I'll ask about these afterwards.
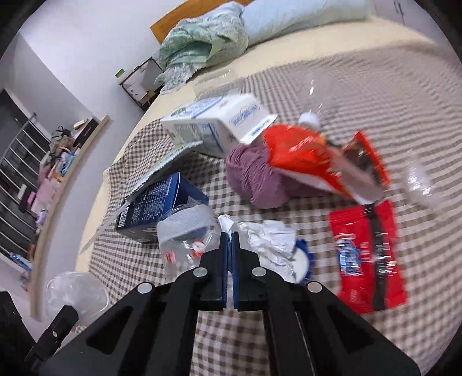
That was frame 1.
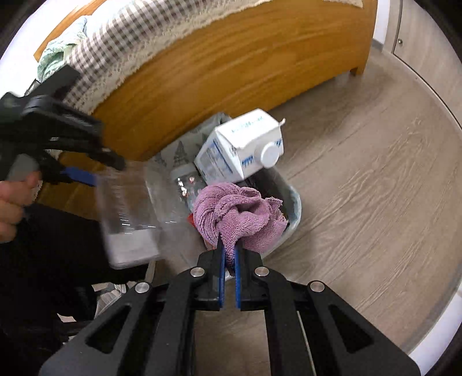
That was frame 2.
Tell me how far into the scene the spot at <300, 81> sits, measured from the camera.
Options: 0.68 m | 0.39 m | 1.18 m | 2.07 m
0.39 m
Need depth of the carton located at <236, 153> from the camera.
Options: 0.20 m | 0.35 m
0.20 m
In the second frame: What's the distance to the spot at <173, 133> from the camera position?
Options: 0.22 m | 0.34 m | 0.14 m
0.34 m
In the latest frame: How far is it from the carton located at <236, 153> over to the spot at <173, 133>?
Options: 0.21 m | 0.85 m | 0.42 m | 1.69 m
0.21 m
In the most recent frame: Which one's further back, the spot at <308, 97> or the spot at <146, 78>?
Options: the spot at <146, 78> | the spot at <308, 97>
the spot at <308, 97>
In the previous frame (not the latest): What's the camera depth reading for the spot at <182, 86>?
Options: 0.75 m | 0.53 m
0.75 m
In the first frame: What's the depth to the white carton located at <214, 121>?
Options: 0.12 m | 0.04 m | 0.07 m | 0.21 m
0.21 m
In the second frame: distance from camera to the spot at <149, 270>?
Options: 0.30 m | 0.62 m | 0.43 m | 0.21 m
0.43 m
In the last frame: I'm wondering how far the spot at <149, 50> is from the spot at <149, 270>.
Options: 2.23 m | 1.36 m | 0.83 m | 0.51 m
0.51 m
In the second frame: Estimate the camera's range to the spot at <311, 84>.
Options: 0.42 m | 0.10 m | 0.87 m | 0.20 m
0.42 m
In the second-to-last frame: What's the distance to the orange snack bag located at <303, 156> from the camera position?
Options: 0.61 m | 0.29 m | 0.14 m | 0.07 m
0.14 m
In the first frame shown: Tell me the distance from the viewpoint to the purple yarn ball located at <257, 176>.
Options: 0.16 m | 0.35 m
0.16 m
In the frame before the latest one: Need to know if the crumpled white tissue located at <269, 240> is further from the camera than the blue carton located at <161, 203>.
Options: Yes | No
No
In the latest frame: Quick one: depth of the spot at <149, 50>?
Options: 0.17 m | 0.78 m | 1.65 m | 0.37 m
0.17 m
